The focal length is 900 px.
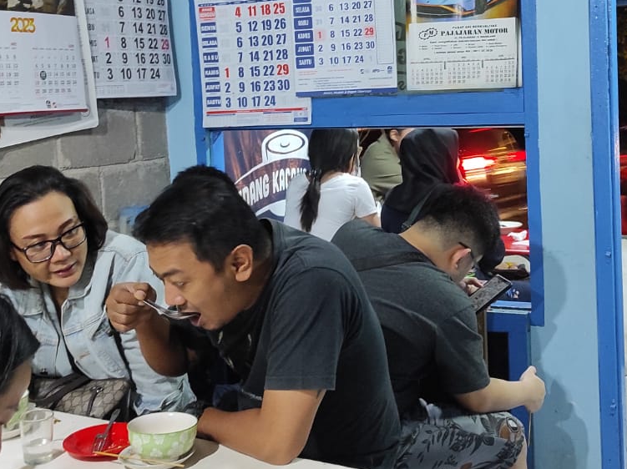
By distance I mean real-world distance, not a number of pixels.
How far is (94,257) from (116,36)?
1.10m

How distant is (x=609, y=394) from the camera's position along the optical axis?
3.16 m

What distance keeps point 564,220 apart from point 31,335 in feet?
7.26

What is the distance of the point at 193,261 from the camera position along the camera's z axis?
194 cm

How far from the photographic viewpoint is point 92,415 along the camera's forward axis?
7.83ft

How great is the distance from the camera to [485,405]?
102 inches

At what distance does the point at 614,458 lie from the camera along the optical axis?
3214 millimetres

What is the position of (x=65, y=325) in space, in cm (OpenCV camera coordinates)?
(-68, 25, 256)

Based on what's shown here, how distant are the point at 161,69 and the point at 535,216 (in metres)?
1.57

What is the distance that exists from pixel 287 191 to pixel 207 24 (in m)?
0.80

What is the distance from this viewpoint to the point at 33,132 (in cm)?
309

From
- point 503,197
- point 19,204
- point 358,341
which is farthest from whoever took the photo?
point 503,197

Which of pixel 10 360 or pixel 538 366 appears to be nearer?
pixel 10 360

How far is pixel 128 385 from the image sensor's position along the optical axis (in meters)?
2.47

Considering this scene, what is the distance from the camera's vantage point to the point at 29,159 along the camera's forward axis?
310 cm

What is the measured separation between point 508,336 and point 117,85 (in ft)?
5.67

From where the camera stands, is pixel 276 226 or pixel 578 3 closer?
pixel 276 226

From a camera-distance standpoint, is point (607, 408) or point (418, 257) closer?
point (418, 257)

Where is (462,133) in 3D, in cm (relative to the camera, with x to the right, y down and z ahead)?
(94, -63, 555)

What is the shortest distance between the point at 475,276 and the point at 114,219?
1408 millimetres

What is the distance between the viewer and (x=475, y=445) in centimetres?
253

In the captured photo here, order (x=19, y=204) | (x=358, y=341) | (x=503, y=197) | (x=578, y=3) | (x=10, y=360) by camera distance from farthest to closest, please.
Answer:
1. (x=503, y=197)
2. (x=578, y=3)
3. (x=19, y=204)
4. (x=358, y=341)
5. (x=10, y=360)

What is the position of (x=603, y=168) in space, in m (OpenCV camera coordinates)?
(0.99, -0.22, 3.01)
